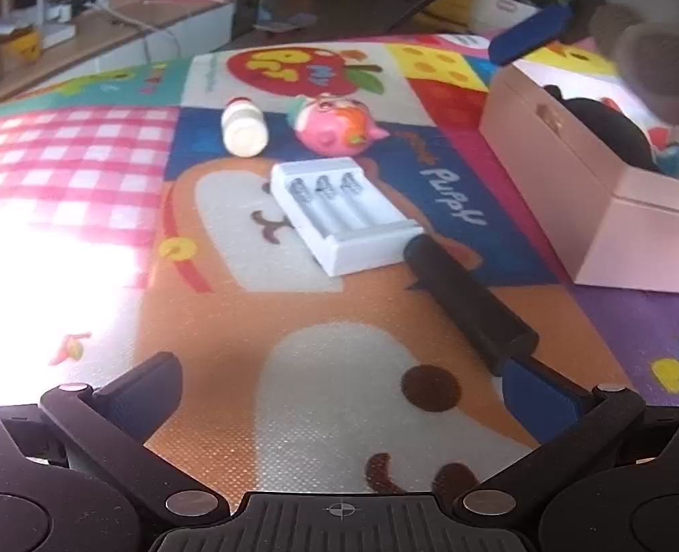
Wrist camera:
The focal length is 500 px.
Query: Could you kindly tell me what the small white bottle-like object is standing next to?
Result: A pink toy
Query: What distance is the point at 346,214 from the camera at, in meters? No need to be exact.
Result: 0.24 metres
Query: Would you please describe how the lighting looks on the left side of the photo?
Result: The left side is overexposed, with bright light washing out part of the mat.
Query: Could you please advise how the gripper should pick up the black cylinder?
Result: Grip it gently across its sides
